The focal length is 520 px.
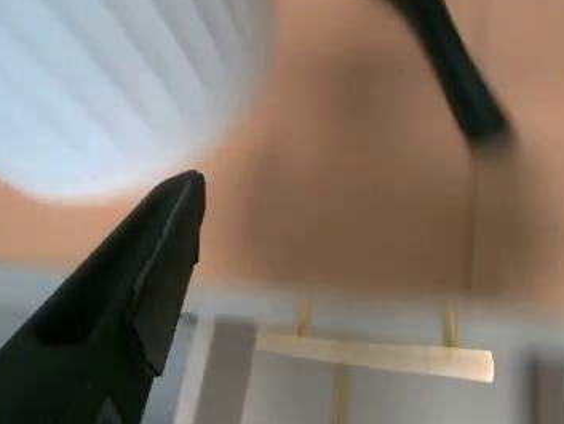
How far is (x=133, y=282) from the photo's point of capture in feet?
0.313

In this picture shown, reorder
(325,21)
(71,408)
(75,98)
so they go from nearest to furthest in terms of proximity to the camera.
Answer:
(71,408)
(75,98)
(325,21)

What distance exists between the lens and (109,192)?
22.8 centimetres

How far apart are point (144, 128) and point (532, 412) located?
500 millimetres

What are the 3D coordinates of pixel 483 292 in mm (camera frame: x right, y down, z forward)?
(77, 31, 191)

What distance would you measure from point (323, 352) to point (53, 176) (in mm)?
188

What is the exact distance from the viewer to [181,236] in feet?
0.372

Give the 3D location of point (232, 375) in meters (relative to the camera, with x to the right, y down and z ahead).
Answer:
(-0.048, 0.168, 0.557)

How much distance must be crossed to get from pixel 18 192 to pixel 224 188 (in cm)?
9.4

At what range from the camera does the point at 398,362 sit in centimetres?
31.7

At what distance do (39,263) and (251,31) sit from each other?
0.134 meters

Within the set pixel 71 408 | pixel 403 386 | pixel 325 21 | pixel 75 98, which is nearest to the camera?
pixel 71 408

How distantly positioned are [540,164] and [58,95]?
183 mm

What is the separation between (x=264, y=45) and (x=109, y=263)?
0.172 m

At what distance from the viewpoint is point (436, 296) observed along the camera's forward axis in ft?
0.637

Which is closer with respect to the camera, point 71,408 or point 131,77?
point 71,408

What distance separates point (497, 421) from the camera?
20.69 inches

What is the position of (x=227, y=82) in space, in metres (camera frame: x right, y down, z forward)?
(-0.022, -0.055, 0.228)

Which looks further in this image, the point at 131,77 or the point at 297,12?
the point at 297,12

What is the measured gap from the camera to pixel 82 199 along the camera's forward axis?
0.235m

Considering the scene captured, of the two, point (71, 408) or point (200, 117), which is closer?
point (71, 408)

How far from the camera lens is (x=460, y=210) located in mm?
204

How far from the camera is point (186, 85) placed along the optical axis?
215 millimetres
